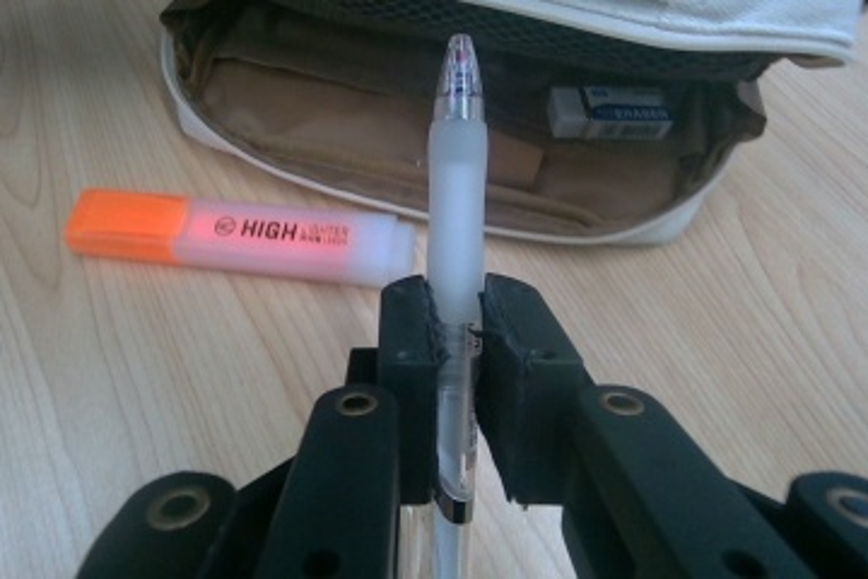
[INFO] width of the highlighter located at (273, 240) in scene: 0.9 in
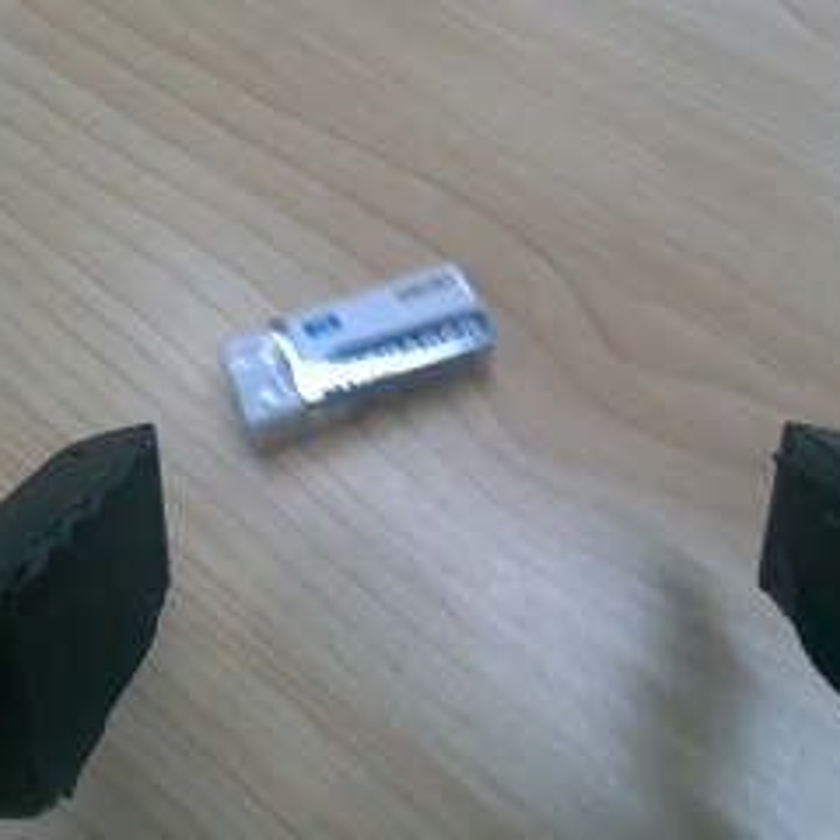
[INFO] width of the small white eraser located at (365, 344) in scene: 0.7 in
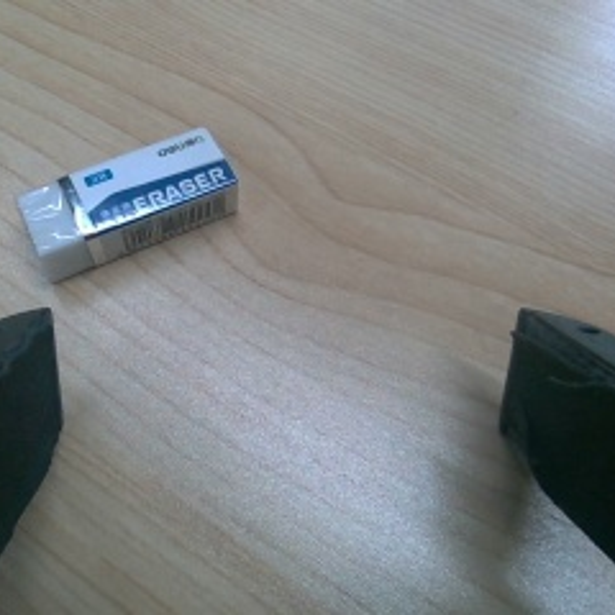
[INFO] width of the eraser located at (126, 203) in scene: 0.8 in
